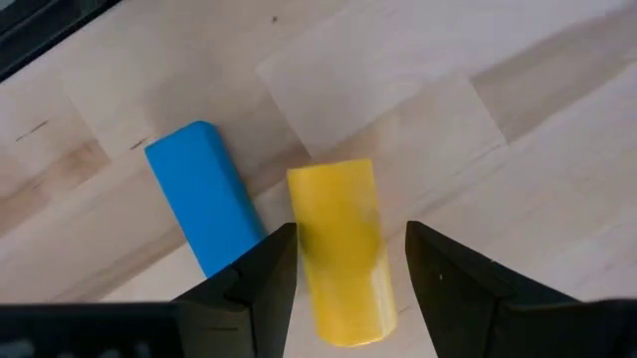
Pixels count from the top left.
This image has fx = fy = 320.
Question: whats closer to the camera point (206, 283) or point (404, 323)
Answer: point (206, 283)

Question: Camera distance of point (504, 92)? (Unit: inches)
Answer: around 5.0 in

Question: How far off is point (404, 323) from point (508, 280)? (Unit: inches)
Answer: around 3.0 in

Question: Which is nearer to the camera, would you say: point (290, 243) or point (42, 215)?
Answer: point (290, 243)

